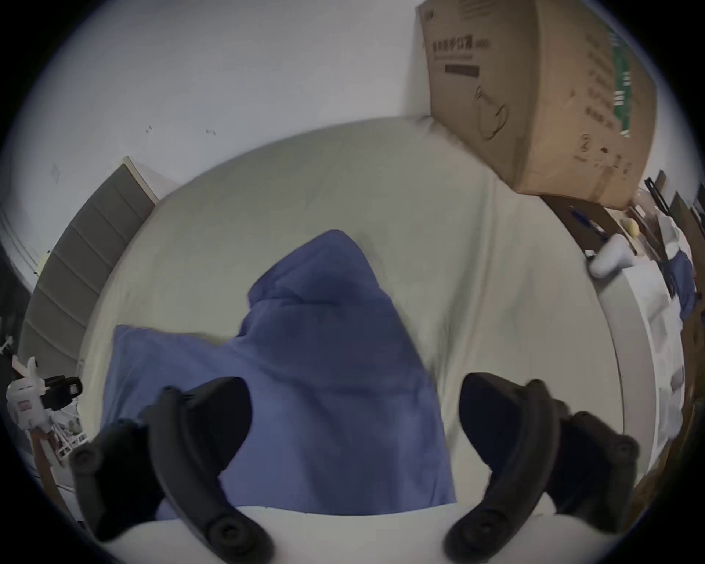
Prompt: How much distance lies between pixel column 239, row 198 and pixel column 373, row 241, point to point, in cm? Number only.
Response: 37.4

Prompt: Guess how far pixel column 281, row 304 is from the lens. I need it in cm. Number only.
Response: 21.9

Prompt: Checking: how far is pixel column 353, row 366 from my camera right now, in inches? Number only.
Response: 6.9

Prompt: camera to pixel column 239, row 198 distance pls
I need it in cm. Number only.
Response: 43.4

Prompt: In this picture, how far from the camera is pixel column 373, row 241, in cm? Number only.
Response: 26.7

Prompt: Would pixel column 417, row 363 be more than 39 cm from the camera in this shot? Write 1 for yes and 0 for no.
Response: 0

